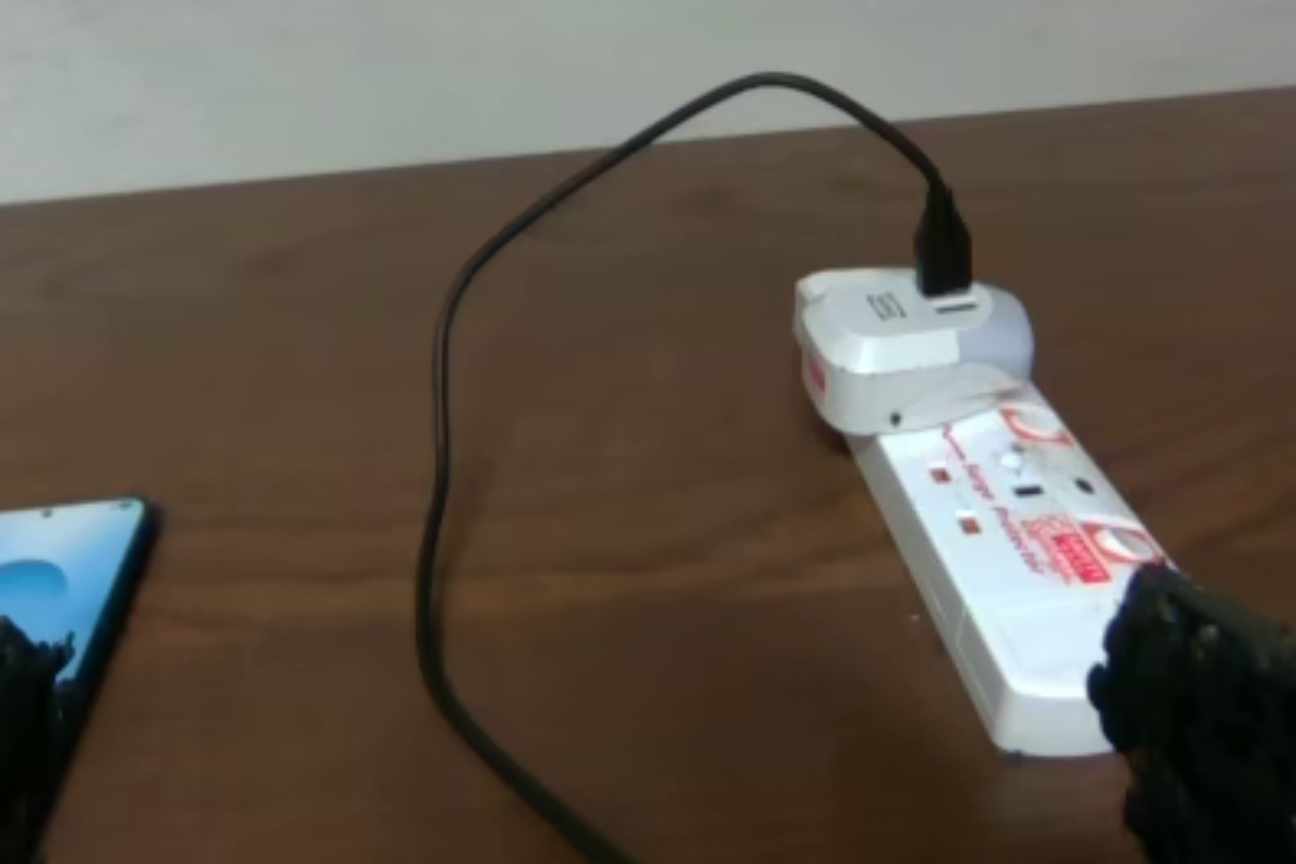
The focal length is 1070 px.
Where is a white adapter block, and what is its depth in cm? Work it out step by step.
Location: (1026, 544)
Endpoints: (935, 616), (1138, 517)
Apparent size = sqrt((1138 - 935)^2 + (616 - 517)^2) = 226 px
Real size: about 6.6 cm
Distance from the camera = focal length * real size / apparent size = 1070 * 6.6 / 226 = 31.2 cm
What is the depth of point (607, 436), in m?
0.39
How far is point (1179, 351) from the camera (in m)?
0.40
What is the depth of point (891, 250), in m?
0.49
